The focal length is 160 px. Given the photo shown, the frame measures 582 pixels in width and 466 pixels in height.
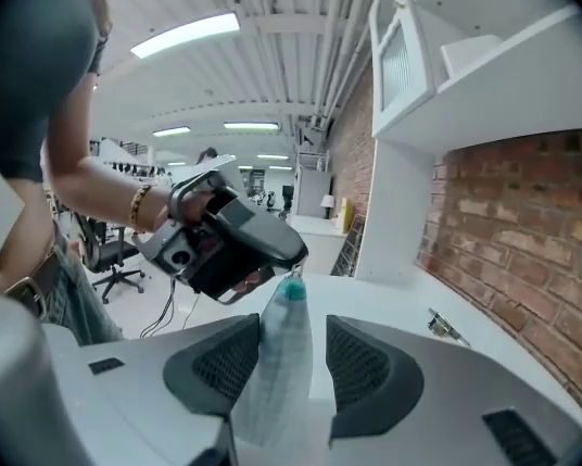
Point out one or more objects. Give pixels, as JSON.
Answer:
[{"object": "translucent mesh pouch", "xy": [276, 338]}]

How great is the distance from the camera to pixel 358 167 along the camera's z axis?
4.844 feet

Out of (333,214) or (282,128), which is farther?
(282,128)

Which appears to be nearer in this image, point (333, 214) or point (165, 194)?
point (165, 194)

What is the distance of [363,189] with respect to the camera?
4.402 feet

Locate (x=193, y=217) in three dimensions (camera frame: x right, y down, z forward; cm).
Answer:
(-10.0, -1.6, 15.5)

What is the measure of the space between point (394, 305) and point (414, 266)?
218mm

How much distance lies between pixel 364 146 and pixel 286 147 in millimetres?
2987

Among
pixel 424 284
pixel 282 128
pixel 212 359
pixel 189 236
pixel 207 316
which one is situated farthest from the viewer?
pixel 282 128

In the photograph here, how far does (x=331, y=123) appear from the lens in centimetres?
308.4

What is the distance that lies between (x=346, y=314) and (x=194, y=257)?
380 millimetres

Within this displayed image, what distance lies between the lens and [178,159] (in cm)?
400.3

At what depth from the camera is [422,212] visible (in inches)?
19.69

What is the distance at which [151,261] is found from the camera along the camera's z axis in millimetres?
126

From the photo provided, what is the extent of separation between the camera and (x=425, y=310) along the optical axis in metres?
0.384

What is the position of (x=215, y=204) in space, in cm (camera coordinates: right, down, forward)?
(-7.6, -2.9, 15.5)

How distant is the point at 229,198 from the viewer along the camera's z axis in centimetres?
14.9

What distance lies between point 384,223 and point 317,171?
2.324 m
